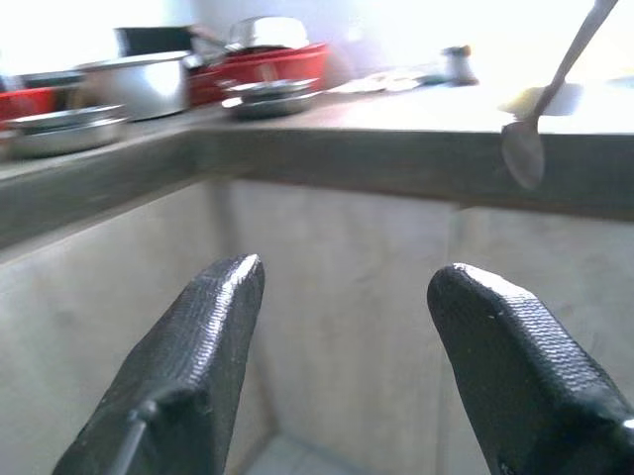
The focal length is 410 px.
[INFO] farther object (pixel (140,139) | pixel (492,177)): pixel (140,139)
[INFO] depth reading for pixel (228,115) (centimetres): 79.2
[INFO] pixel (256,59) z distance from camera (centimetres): 89.6
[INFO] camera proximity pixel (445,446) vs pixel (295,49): pixel (445,446)
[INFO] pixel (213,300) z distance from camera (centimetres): 7.3
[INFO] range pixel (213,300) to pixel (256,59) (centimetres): 92.6
